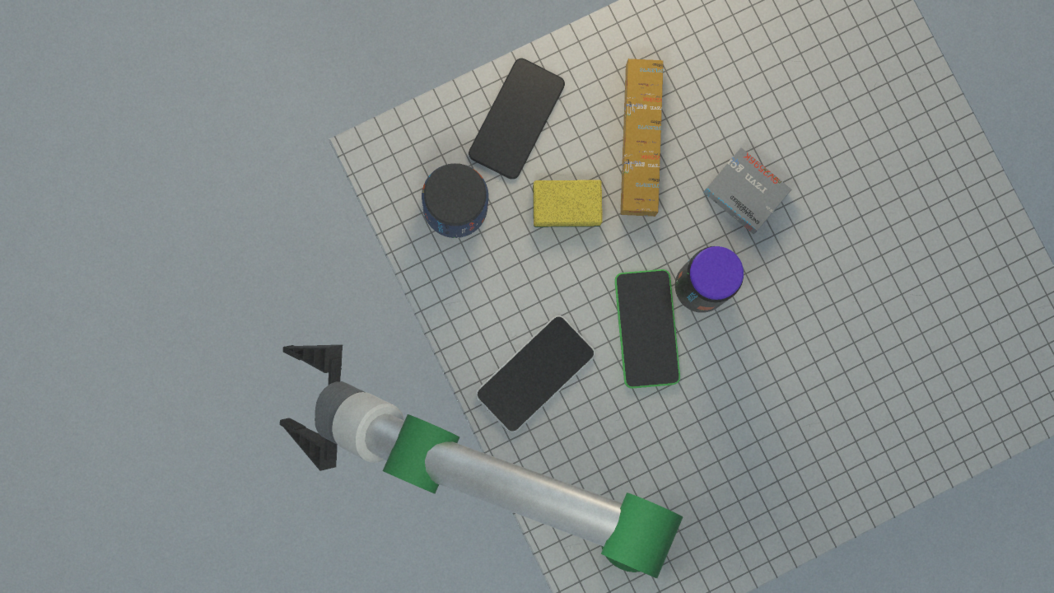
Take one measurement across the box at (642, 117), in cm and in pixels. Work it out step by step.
True size ~ 20.3 cm
Opposite edges: (639, 215), (644, 59)
Size in pixels = sqrt((644 - 639)**2 + (215 - 59)**2) = 156 px
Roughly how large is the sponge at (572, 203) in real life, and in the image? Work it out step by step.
True size ~ 8.8 cm
Opposite edges: (533, 203), (601, 203)
Size in pixels = 601 - 533 = 68 px
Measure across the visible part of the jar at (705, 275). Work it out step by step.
True size ~ 6.8 cm
Opposite edges: (689, 259), (729, 299)
Size in pixels = sqrt((729 - 689)**2 + (299 - 259)**2) = 57 px
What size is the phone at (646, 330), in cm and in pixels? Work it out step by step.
True size ~ 14.9 cm
Opposite edges: (641, 271), (652, 386)
Size in pixels = sqrt((652 - 641)**2 + (386 - 271)**2) = 116 px
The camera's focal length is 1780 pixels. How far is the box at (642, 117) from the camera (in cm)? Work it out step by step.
Depth = focal length * true size / size in pixels = 1780 * 20.3 / 156 = 231.6 cm
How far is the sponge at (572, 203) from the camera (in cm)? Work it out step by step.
Depth = focal length * true size / size in pixels = 1780 * 8.8 / 68 = 230.4 cm
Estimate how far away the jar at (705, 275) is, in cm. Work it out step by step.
Depth = focal length * true size / size in pixels = 1780 * 6.8 / 57 = 212.4 cm
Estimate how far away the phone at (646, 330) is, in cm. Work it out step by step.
Depth = focal length * true size / size in pixels = 1780 * 14.9 / 116 = 228.6 cm
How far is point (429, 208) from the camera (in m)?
2.209
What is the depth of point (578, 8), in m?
3.241
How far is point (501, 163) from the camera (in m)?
2.311
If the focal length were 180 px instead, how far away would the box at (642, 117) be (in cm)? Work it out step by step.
Depth = focal length * true size / size in pixels = 180 * 20.3 / 156 = 23.4 cm
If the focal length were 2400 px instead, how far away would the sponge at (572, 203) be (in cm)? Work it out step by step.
Depth = focal length * true size / size in pixels = 2400 * 8.8 / 68 = 310.6 cm
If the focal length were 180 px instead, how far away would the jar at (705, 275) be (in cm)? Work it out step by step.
Depth = focal length * true size / size in pixels = 180 * 6.8 / 57 = 21.5 cm
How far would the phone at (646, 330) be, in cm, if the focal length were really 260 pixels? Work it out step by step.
Depth = focal length * true size / size in pixels = 260 * 14.9 / 116 = 33.4 cm
